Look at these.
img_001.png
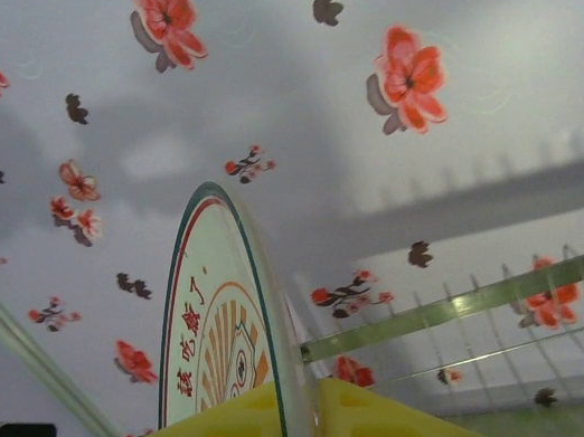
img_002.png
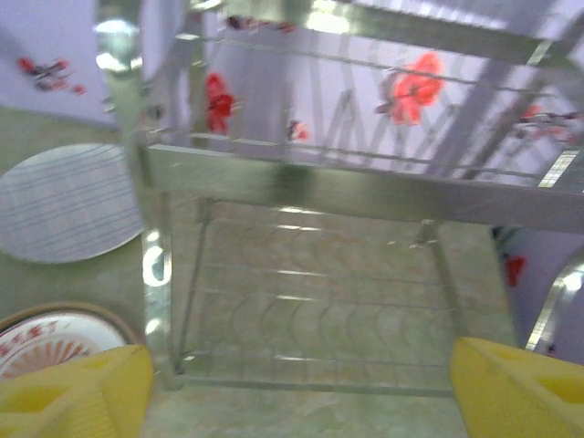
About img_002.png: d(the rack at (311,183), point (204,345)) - 35.7 cm
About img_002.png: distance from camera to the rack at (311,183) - 18.9 cm
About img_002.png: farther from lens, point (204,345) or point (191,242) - point (191,242)
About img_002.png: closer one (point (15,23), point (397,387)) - point (397,387)
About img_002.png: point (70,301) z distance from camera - 47.6 cm
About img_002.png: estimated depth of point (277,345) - 48.1 cm
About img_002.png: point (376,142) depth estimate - 62.4 cm
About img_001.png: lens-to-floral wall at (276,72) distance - 51.1 cm
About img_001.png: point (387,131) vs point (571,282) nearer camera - point (571,282)
